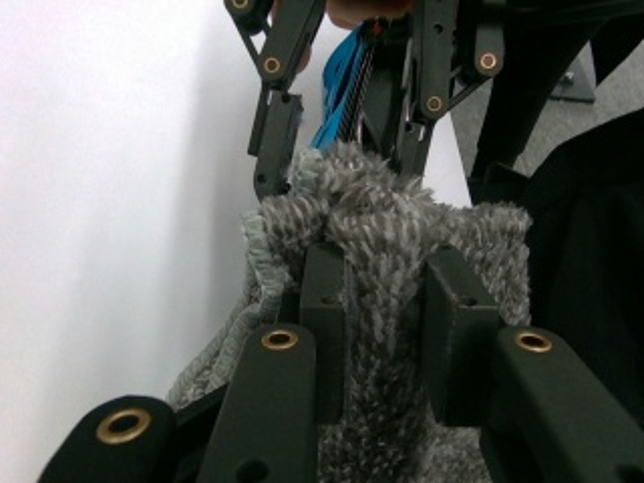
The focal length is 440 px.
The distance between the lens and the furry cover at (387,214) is 92 mm.
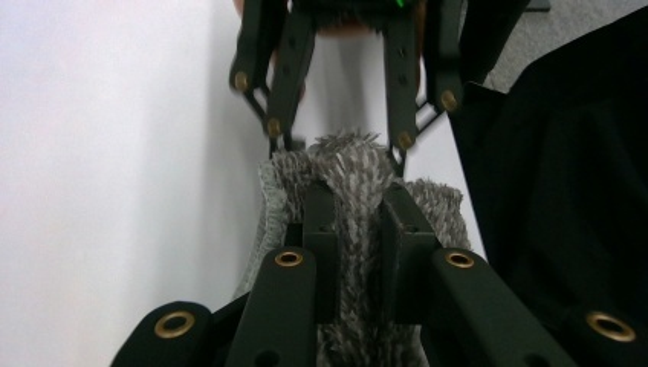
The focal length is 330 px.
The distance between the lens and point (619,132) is 263 mm.
